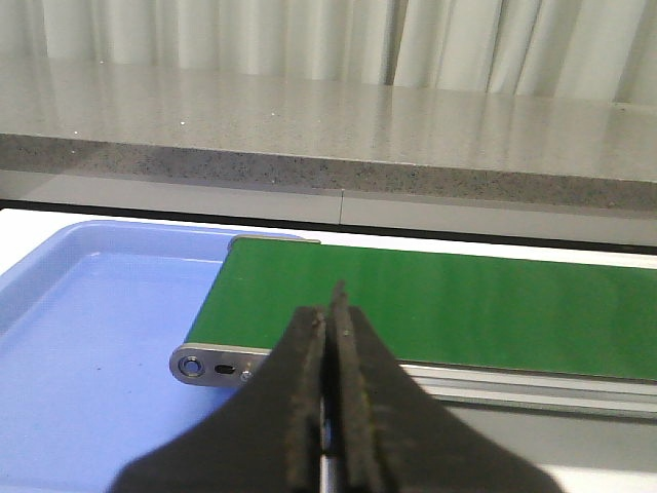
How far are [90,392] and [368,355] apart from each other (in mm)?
320

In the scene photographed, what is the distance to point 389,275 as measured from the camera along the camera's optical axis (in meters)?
0.395

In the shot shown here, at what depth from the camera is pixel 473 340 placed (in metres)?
0.326

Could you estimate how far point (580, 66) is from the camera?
1.148 meters

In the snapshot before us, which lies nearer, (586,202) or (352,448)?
(352,448)

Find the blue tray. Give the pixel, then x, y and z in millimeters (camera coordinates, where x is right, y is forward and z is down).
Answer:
[92, 338], at (-186, 398, 90)

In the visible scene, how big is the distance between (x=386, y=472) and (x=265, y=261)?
34.5 centimetres

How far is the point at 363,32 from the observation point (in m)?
1.127

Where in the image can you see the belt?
(431, 309)

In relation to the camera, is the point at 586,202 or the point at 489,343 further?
the point at 586,202

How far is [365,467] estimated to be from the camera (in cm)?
6.8

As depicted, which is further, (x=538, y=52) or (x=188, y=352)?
(x=538, y=52)

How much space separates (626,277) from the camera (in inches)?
16.39

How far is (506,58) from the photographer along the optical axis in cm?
113.2

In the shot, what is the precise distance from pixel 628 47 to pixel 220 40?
35.46 inches

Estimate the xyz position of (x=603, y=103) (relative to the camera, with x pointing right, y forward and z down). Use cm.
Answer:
(58.0, 107.6, -25.5)

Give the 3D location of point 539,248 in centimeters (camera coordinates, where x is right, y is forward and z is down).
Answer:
(26.1, 62.8, 3.0)

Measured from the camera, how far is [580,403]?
30.6 cm

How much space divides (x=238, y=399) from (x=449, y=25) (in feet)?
3.829
